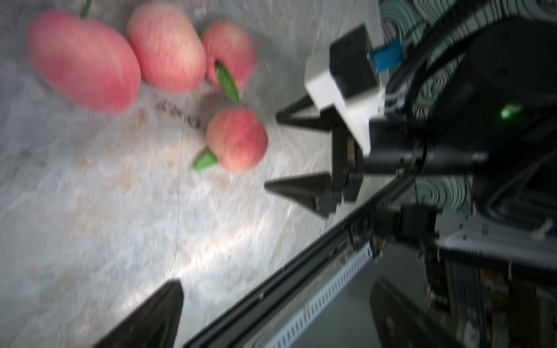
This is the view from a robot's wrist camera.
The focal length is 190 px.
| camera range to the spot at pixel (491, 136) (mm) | 141 |
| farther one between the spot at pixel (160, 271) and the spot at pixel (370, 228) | spot at pixel (370, 228) |
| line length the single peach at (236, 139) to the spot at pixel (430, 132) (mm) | 199 |
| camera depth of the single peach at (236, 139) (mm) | 234 |
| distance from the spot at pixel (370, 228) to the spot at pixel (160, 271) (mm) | 439 |
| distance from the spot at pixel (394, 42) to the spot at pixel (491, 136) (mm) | 96 |
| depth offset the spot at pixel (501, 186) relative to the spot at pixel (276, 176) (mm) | -186 |
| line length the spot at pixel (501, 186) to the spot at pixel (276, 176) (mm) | 263 |
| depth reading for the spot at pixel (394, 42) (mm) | 131 |
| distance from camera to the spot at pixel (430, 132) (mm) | 184 |
